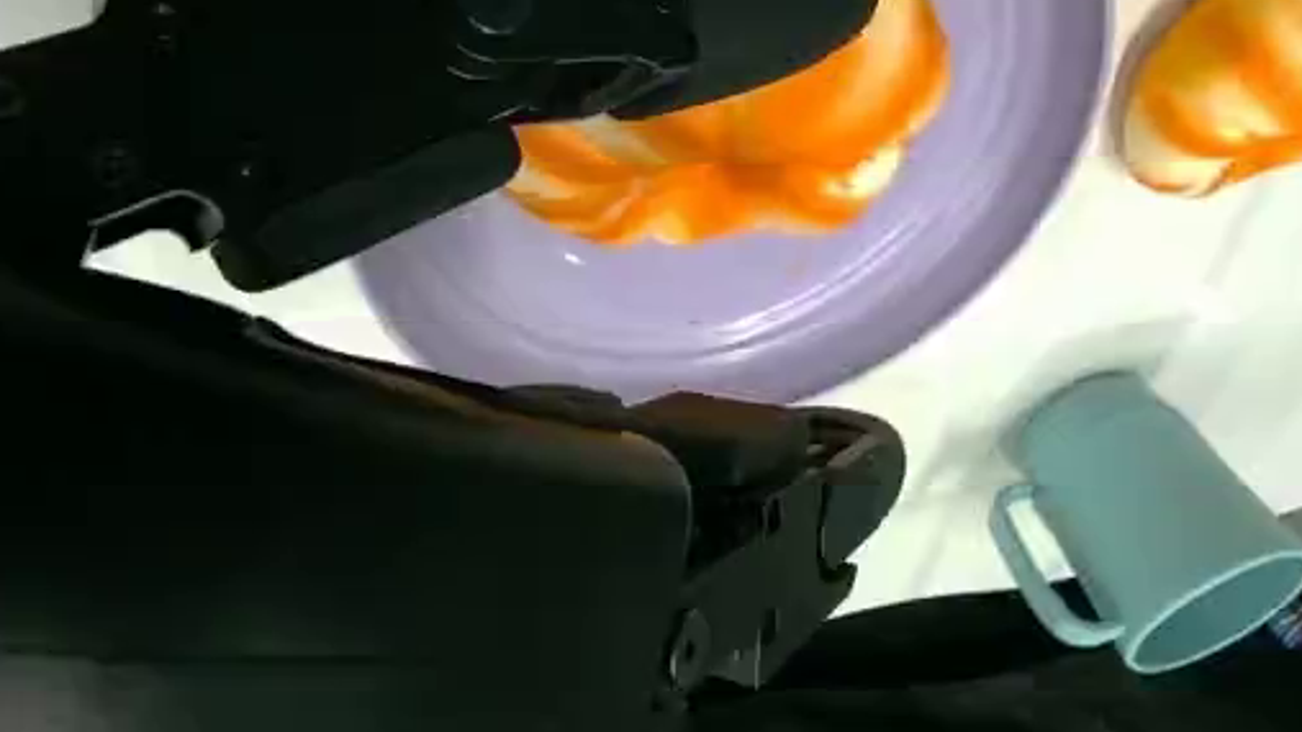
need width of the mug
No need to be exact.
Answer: 5 inches
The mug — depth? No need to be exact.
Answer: 14 inches
